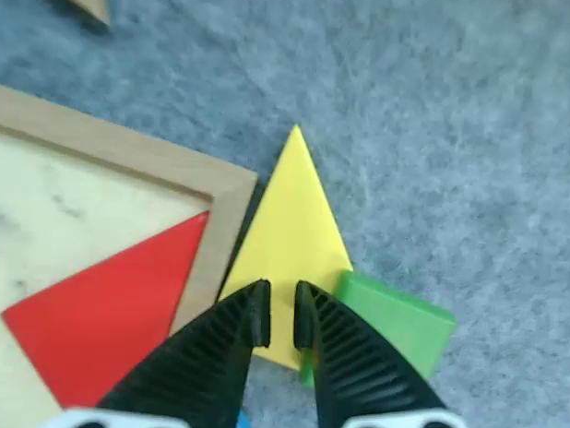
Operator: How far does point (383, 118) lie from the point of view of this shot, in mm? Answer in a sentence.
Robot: Seen from the camera, point (383, 118) lies at a depth of 121 millimetres.
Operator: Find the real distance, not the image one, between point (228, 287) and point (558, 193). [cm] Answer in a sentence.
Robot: The 3D distance between point (228, 287) and point (558, 193) comes to 10.3 centimetres.
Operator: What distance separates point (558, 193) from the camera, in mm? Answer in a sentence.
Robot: Point (558, 193) is at a depth of 124 millimetres.
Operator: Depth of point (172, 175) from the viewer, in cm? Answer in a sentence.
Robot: The camera sees point (172, 175) at a depth of 11.6 centimetres.
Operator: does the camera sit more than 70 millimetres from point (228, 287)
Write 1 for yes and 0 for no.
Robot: 1
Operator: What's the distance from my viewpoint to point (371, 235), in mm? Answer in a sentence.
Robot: Along the camera's viewing axis, point (371, 235) is 127 millimetres out.
